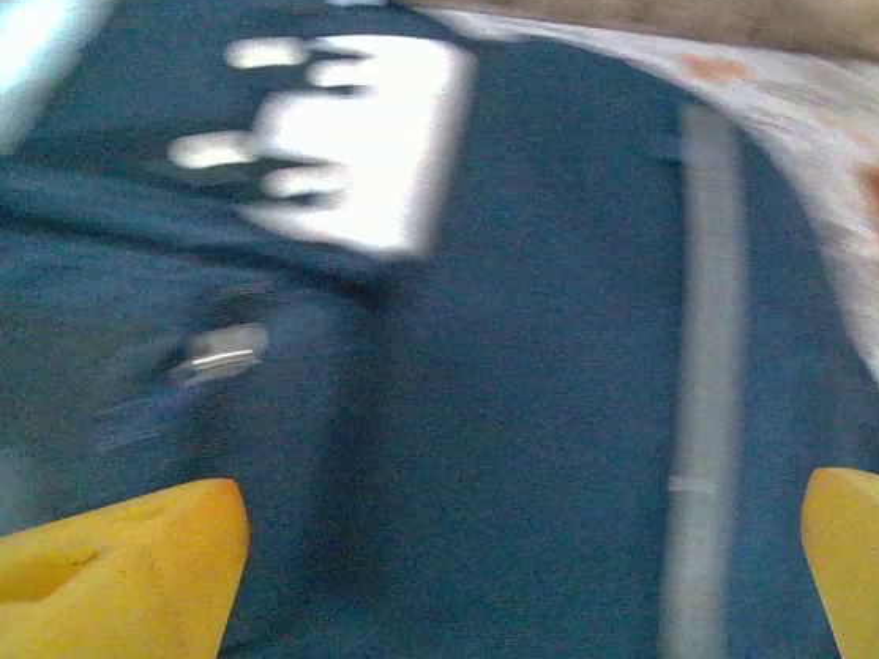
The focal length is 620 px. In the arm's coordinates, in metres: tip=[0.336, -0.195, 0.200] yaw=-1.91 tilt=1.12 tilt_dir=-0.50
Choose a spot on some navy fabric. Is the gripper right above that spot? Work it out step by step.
Navy fabric: at (521, 377)
Where the gripper would land: (408, 611)
Gap right in the picture ≈ 0.030 m
Gap up in the picture ≈ 0.071 m
Picture right, in the arm's axes = (cos(yaw), sin(yaw)) = (cos(-1.91), sin(-1.91)) = (-0.333, -0.943)
Picture up, in the arm's axes = (-sin(yaw), cos(yaw)) = (0.943, -0.333)
Move = gap right · picture right + gap up · picture up = 0.030 · (-0.333, -0.943) + 0.071 · (0.943, -0.333) = (0.057, -0.052) m
Target = tip + move = (0.336, -0.195) + (0.057, -0.052) = (0.393, -0.247) m
Length of the move = √(0.057² + (-0.052)²) = 0.077 m
Lined up (within 0.02 m)? 0.077 ≥ 0.02, so no
